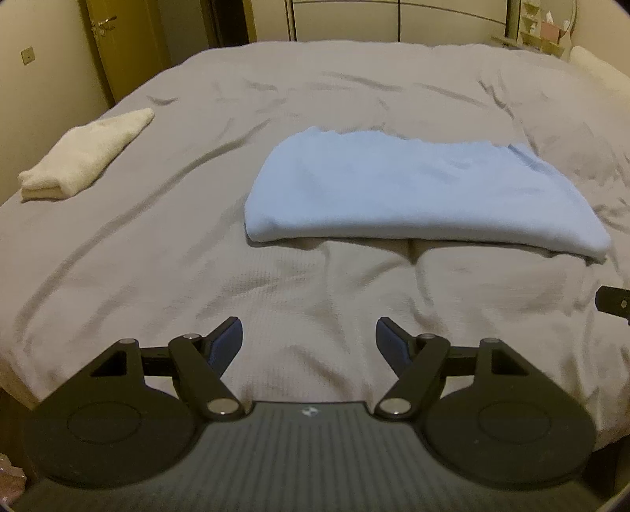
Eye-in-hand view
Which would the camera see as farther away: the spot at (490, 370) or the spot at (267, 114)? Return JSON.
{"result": "spot at (267, 114)"}
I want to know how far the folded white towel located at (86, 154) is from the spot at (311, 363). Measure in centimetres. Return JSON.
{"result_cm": 56.5}
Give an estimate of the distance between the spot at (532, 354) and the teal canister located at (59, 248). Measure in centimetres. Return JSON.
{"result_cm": null}
